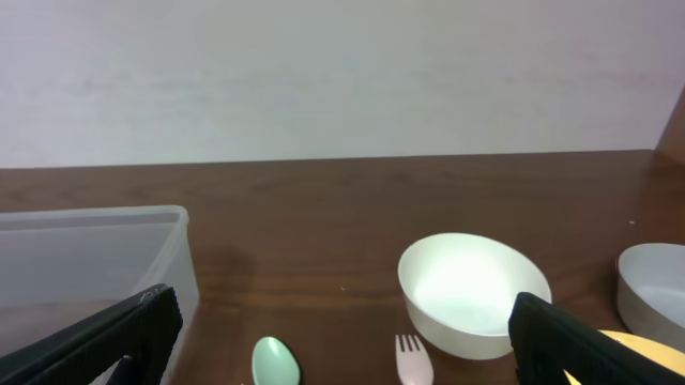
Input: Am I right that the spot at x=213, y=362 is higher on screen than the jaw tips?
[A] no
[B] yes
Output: A
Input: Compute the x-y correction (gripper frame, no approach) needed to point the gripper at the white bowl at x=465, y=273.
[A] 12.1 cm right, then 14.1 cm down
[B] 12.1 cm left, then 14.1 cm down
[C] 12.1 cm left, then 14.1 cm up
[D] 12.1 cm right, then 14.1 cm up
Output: A
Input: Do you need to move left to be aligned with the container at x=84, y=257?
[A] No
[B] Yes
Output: B
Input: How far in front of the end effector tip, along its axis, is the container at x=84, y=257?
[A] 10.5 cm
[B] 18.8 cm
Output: B
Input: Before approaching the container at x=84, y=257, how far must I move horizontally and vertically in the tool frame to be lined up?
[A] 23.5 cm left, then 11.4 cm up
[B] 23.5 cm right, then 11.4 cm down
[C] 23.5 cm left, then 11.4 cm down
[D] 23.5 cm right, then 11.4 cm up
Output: C
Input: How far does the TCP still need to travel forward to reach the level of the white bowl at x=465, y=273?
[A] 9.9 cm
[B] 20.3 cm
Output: B
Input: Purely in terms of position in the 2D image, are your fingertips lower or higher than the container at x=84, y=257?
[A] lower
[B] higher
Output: A
